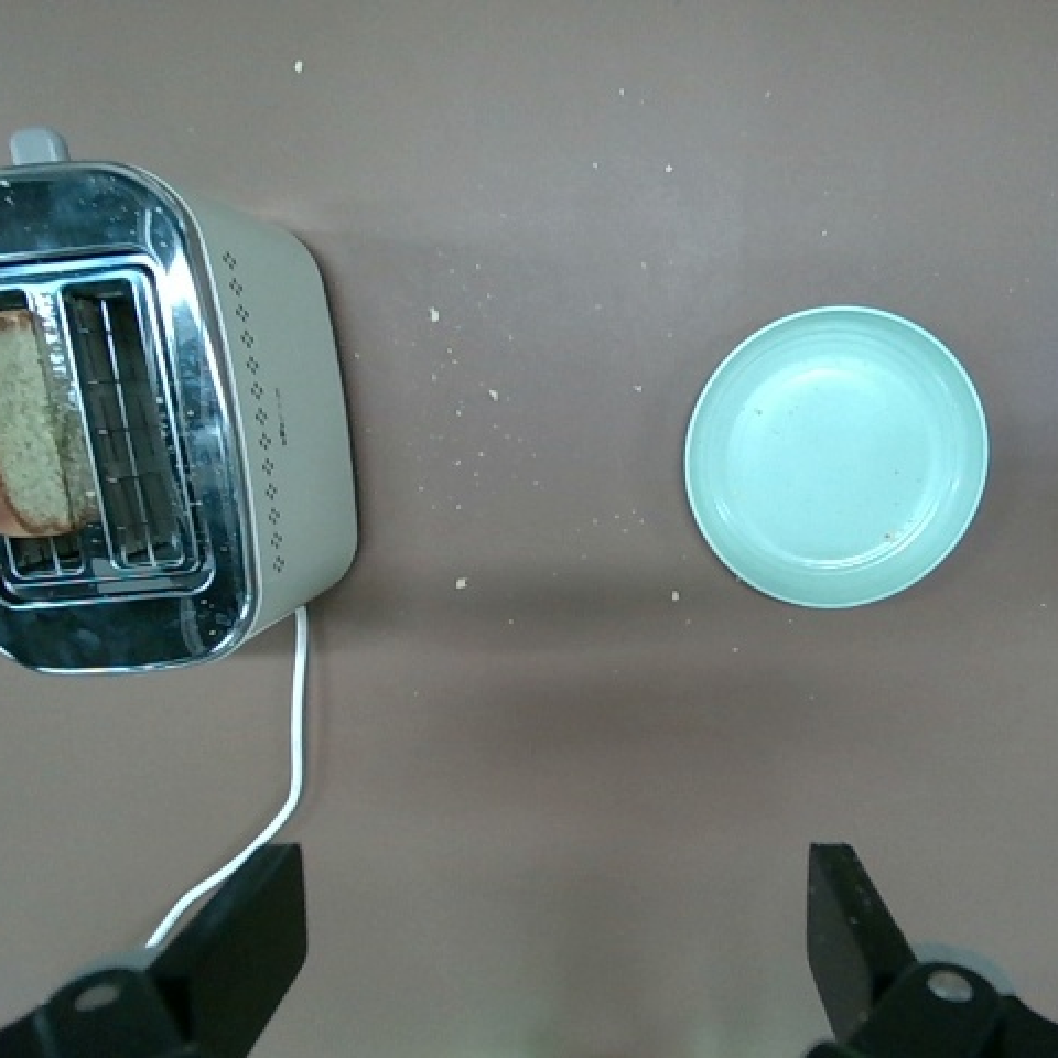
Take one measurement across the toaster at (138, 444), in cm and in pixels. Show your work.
True span ≈ 24.3 cm
Opposite edges: (82, 161), (183, 665)
Apparent span = √((183 − 82)² + (665 − 161)²) = 514 px
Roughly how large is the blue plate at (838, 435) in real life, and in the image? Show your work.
True span ≈ 20.0 cm
Opposite edges: (836, 307), (836, 607)
Apparent span = 607 − 307 = 300 px
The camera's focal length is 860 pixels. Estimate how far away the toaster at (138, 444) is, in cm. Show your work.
Distance = focal length × true span ÷ apparent span = 860 × 24.3 ÷ 514 = 40.7 cm
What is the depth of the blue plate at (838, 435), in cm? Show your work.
Distance = focal length × true span ÷ apparent span = 860 × 20.0 ÷ 300 = 57.3 cm
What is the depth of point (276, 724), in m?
0.63
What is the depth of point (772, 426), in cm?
57.3
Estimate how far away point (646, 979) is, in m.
0.66
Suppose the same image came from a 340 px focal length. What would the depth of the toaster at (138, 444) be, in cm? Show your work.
Distance = focal length × true span ÷ apparent span = 340 × 24.3 ÷ 514 = 16.1 cm
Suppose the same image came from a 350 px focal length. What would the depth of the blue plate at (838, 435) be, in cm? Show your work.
Distance = focal length × true span ÷ apparent span = 350 × 20.0 ÷ 300 = 23.3 cm
